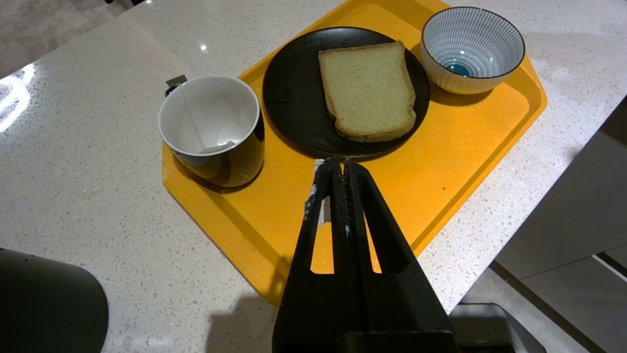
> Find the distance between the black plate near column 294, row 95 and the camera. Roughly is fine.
approximately 42 cm
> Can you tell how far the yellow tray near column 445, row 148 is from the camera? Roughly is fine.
approximately 40 cm
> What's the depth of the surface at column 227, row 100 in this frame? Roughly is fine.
approximately 33 cm
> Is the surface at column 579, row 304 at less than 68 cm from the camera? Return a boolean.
false
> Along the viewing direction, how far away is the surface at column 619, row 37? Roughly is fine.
approximately 47 cm
